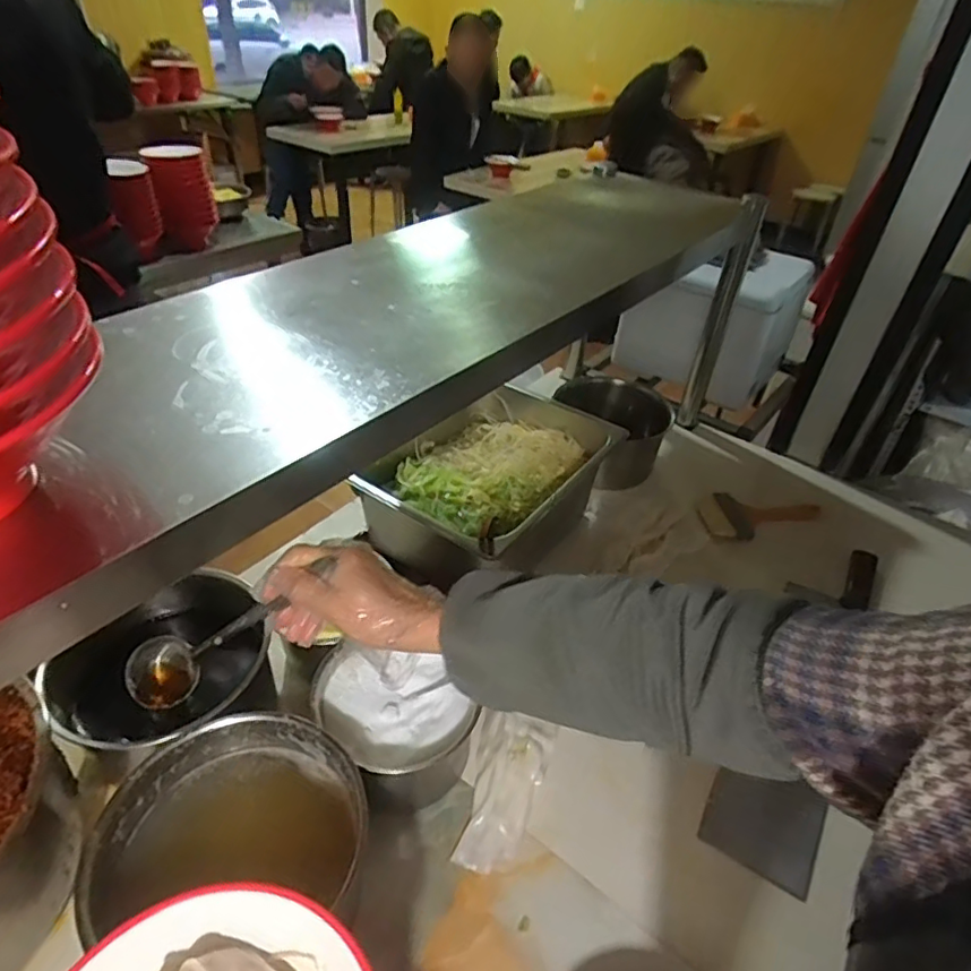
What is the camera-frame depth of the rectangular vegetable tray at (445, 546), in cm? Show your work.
Opposite edges: (391, 566), (620, 428)
Real size across the line of sight ≈ 36.9 cm
Size in the image = √((620 − 391)² + (566 − 428)²) = 267 px
Focal length ≈ 630 px
Distance from the camera = focal length × real size ÷ size in the image = 630 × 36.9 ÷ 267 = 87.1 cm
